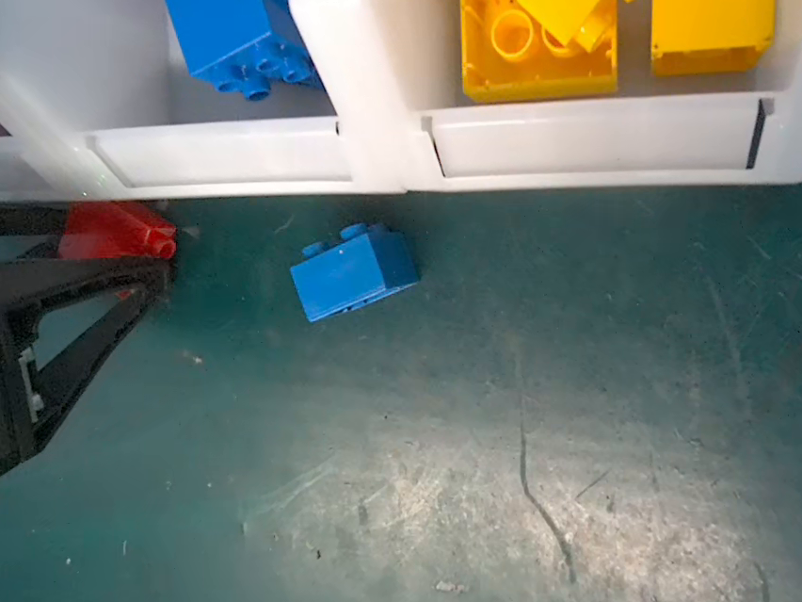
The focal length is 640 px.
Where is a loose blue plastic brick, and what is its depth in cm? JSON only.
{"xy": [353, 271], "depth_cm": 21.5}
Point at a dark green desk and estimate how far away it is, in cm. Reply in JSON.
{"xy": [551, 444], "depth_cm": 23.7}
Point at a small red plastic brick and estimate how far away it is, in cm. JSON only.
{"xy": [115, 231], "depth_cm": 25.2}
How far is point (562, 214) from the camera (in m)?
0.226
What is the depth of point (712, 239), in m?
0.215
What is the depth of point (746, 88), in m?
0.196
